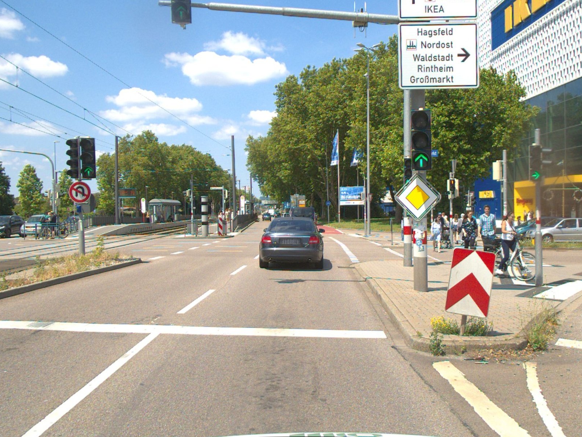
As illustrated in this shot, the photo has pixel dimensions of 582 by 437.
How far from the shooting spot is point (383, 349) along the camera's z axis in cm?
697

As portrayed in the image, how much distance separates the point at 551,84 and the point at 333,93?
25937 mm

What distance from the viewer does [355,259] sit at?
66.0 feet

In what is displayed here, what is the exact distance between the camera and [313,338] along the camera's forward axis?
24.4 ft

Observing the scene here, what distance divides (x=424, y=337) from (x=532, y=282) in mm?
8332

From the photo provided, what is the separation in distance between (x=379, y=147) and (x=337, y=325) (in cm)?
5520

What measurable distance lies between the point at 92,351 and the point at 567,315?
7.33m

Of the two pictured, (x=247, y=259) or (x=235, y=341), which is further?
(x=247, y=259)

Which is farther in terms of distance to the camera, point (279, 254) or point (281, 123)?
point (281, 123)

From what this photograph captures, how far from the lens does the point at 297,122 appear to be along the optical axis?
77935 mm

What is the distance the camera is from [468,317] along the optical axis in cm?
854

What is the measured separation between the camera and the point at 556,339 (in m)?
7.56

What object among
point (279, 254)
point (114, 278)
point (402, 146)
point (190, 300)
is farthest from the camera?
point (402, 146)

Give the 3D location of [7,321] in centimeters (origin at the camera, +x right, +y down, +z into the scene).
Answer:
(-398, 138, 834)

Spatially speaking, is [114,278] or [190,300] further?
[114,278]

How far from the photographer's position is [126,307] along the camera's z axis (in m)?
9.69

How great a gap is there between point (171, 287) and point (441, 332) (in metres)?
6.82

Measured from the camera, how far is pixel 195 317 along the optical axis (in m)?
8.89

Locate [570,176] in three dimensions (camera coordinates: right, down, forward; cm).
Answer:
(2950, -423, 6137)

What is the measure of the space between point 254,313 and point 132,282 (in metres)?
4.87

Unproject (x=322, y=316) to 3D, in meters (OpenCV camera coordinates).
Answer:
(0.48, 1.42, 8.99)

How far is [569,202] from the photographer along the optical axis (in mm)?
67221

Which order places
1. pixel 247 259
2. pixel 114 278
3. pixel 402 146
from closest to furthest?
1. pixel 114 278
2. pixel 247 259
3. pixel 402 146
